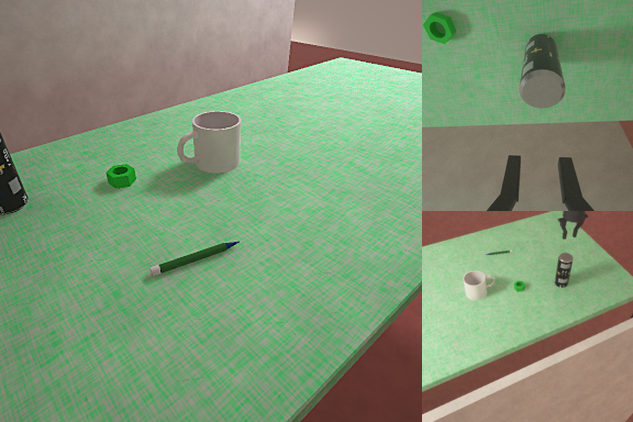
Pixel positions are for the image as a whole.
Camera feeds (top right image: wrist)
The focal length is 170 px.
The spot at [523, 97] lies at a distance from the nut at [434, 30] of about twenty centimetres.
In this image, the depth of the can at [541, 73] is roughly eighteen centimetres.
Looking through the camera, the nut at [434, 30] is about twenty-eight centimetres away.
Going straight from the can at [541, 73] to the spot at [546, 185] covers forty-five centimetres.
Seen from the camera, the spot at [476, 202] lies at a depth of fifty-one centimetres.
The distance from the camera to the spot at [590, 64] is thirty-two centimetres.
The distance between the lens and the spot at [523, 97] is twenty centimetres.
